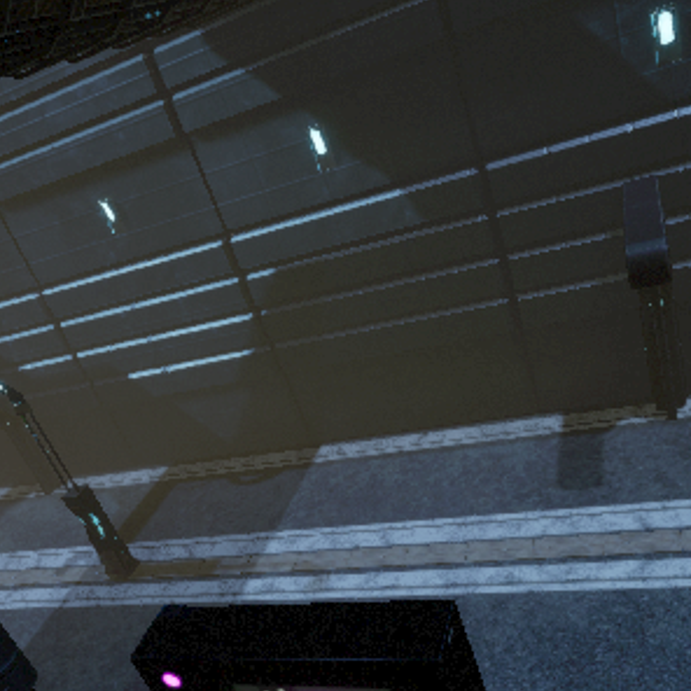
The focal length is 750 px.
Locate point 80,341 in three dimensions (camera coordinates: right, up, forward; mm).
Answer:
(-7306, -8, 20451)

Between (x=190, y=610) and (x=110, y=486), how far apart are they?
17.8 meters

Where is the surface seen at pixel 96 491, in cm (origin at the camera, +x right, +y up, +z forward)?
(-754, -448, 2190)

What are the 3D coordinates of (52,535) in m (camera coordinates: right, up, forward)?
(-8.30, -5.42, 20.26)

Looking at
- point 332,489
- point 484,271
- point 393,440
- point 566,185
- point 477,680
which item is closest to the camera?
point 477,680

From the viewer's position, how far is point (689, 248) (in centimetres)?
1502

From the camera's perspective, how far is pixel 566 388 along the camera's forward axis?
17.3 meters

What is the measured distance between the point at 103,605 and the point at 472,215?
11.9 metres

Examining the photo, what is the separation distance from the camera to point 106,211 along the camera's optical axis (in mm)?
18412

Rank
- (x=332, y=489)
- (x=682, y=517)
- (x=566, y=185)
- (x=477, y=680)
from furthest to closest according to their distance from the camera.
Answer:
(x=332, y=489) → (x=566, y=185) → (x=682, y=517) → (x=477, y=680)

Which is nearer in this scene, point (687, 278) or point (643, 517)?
point (643, 517)

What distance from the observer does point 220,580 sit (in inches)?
624

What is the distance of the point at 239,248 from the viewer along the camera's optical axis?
17.8 metres

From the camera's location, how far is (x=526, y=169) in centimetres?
1523

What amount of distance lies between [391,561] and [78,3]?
10.7 meters

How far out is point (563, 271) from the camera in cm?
1590

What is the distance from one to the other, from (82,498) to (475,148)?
11179 millimetres

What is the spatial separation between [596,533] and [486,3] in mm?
9649

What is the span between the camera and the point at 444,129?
51.0 feet

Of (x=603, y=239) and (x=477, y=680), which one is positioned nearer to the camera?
(x=477, y=680)

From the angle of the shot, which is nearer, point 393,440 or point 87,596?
point 87,596

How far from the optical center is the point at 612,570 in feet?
40.9

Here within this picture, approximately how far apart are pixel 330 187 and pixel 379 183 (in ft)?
3.60
